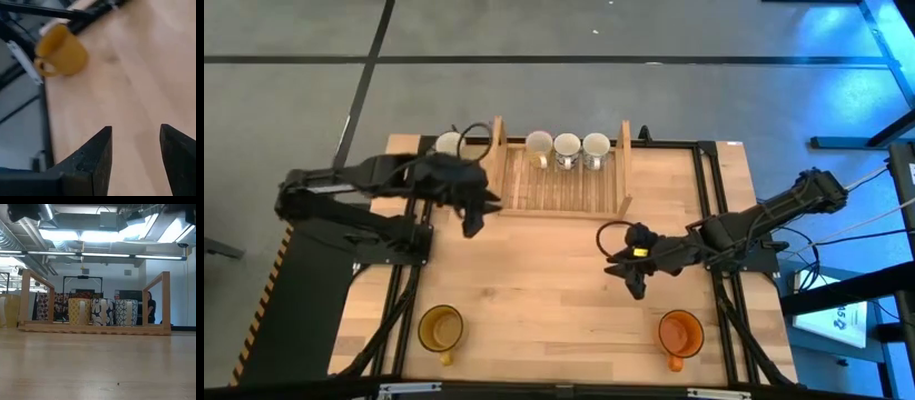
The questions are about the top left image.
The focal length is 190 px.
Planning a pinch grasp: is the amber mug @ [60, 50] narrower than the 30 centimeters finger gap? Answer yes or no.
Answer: Yes
